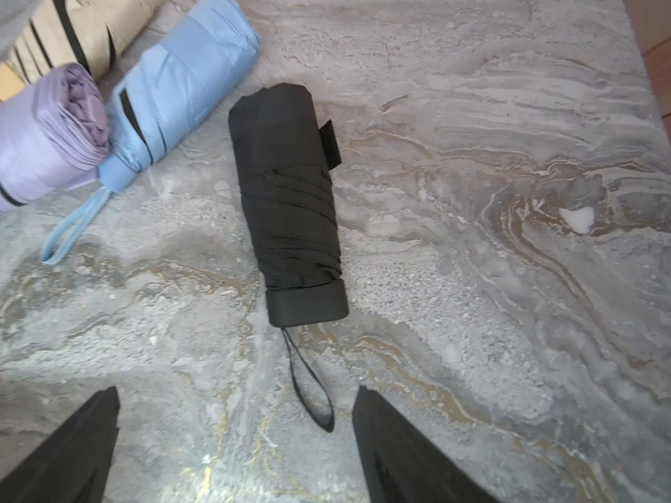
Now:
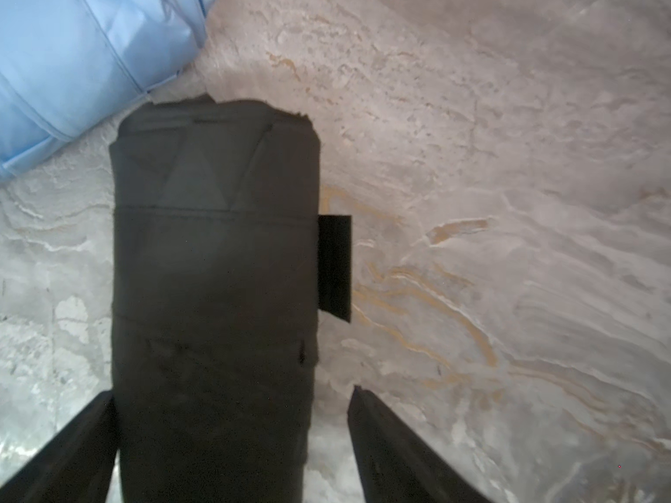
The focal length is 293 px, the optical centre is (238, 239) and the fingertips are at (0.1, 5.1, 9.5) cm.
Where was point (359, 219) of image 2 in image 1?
[344, 112]
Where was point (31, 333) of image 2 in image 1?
[205, 200]
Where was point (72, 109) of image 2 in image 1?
[217, 91]
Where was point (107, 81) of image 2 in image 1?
[228, 77]
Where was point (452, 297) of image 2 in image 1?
[400, 133]
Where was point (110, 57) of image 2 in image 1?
[230, 67]
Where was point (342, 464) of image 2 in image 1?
[368, 223]
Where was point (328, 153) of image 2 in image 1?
[322, 88]
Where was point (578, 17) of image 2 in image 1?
out of view
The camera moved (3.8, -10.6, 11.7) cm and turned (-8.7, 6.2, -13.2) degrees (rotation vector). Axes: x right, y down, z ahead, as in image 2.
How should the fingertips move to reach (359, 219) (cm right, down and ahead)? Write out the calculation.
Match in image 1: (344, 112)
Lens distortion: small, but non-square pixels can throw off triangulation
Estimated depth ≈ 11.5 cm
Right of the camera = (x - centre x) × depth / focal length = (359 - 238) × 11.5 / 293 = 4.7 cm
Down from the camera = (y - centre y) × depth / focal length = (219 - 239) × 11.5 / 293 = -0.8 cm
Offset = (right, down, depth) - fingertips = (4.7, -0.8, 11.5) - (0.1, 5.1, 9.5) = (4.6, -5.9, 2.0) cm
Would the fingertips close on that exact spot? no
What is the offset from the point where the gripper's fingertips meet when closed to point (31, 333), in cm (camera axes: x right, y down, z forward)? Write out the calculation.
Match in image 1: (205, 200)
Lens distortion: small
Without the rotation = (205, 200) rotated by (8.7, -6.2, 13.2) degrees = (187, 142)
Disparity in y = 142 - 333 = -191 px
Pixels from centre = 142 - 239 = -97 px
Depth = (focal length × move down - pixels from centre × move ahead) / disparity = (293 × (-10.6) - (-97) × 11.7) / (-191) = (-3105.8 - (-1134.9)) / (-191) = -1970.9 / (-191) = 10.3 cm
Right of the camera ≈ -7.3 cm
Down from the camera ≈ 3.1 cm
Offset = (right, down, depth) - fingertips = (-7.3, 3.1, 10.3) - (0.1, 5.1, 9.5) = (-7.4, -2.0, 0.8) cm
Would the fingertips close on that exact spot? no
